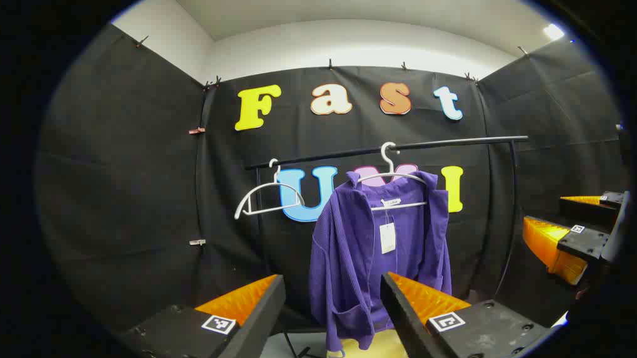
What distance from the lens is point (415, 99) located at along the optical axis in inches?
39.69

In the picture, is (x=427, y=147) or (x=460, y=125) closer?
(x=427, y=147)

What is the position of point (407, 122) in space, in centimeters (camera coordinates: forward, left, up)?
(100.2, -49.8, 36.4)

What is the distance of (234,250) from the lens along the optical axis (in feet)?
3.366

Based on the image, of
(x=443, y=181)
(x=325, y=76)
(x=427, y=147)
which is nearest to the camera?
(x=427, y=147)

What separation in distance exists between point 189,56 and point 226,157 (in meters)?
1.113

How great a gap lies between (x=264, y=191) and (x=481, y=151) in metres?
1.320

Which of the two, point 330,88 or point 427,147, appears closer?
point 427,147

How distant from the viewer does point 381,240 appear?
0.511m

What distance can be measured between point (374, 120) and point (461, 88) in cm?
74.4

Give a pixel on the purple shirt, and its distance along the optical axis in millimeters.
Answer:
[368,254], 444 millimeters

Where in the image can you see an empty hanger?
[262,195]

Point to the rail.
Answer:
(430, 144)

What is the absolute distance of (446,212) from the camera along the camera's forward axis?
44.8 cm

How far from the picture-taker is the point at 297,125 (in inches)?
41.66

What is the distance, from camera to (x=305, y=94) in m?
1.075

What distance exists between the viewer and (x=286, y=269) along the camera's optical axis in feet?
3.188

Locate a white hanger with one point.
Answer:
[393,173]

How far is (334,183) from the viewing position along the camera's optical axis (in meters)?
1.005

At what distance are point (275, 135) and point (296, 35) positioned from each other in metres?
1.026

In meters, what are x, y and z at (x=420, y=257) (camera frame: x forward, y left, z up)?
(0.511, -0.312, -0.277)
